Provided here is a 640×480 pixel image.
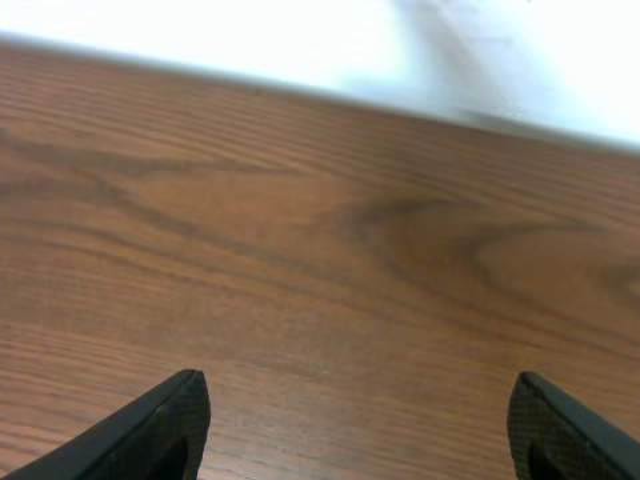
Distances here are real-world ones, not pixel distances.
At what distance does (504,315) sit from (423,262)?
0.068 m

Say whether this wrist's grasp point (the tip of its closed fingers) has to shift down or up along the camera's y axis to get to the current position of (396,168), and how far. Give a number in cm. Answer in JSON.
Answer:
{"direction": "up", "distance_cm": 8.9}

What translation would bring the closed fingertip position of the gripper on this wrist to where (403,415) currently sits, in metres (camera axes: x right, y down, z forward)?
(0.048, 0.082, 0.187)

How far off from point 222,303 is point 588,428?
26.9 centimetres

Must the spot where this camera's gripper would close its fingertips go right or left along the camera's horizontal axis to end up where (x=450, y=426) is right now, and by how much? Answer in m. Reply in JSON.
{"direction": "right", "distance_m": 0.079}

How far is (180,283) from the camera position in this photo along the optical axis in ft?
1.033

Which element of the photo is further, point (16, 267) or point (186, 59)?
point (186, 59)

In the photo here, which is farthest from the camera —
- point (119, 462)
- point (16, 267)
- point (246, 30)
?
point (246, 30)

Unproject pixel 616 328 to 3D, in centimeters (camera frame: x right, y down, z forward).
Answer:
(21.1, 6.3, 28.9)

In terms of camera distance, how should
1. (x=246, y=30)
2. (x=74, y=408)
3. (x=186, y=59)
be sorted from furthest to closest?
(x=186, y=59), (x=246, y=30), (x=74, y=408)

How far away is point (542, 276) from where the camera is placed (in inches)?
11.90

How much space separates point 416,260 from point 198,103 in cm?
21.5

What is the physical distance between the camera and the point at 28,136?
35.6 centimetres

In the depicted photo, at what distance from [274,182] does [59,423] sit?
8.47 inches

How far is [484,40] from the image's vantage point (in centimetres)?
30.3

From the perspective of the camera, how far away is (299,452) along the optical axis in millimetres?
279

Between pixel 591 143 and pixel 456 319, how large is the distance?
184mm

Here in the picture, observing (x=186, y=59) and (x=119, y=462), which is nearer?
(x=119, y=462)

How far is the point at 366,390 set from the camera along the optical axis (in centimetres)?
28.7

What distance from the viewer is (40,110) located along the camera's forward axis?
0.362 meters

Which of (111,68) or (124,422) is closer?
(124,422)

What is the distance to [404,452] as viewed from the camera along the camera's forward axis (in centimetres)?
27.5

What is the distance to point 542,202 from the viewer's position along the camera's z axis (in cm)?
31.8

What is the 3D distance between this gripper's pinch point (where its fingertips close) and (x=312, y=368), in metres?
0.206

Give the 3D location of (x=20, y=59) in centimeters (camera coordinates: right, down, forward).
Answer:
(-24.8, -15.0, 37.8)

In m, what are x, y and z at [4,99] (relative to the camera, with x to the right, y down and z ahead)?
(-0.253, -0.113, 0.367)

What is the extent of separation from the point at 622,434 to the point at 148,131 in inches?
14.17
